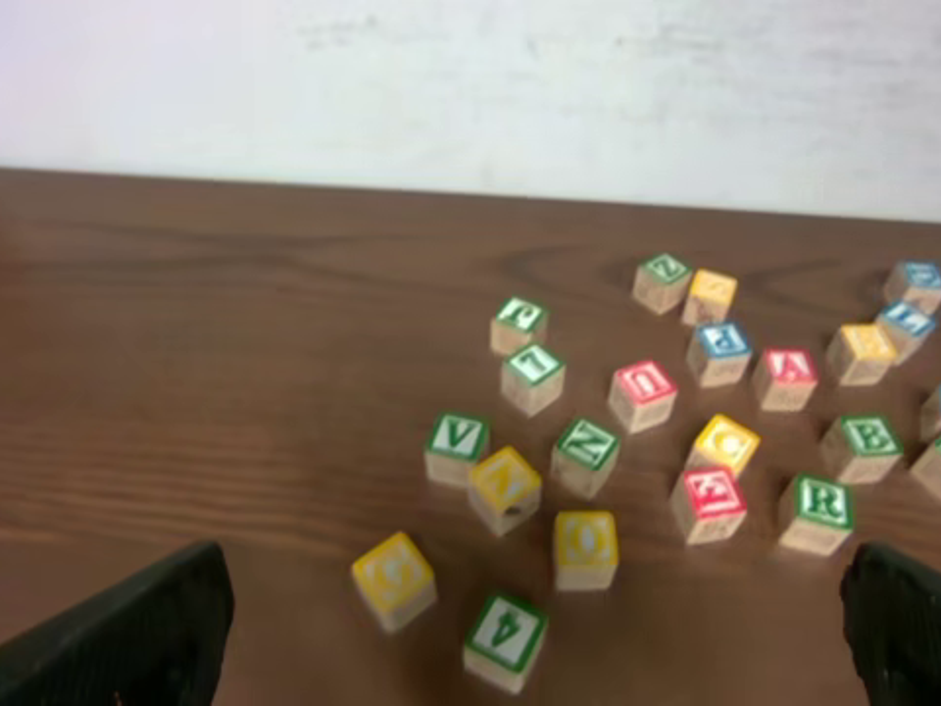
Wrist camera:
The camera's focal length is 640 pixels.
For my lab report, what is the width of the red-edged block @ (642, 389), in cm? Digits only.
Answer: 4
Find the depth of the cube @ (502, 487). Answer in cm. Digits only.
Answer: 34
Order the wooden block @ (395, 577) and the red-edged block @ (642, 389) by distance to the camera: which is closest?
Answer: wooden block
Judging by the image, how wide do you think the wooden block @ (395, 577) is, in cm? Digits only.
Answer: 3
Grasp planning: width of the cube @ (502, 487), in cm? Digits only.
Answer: 4
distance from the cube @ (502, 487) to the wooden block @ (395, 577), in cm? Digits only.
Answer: 7
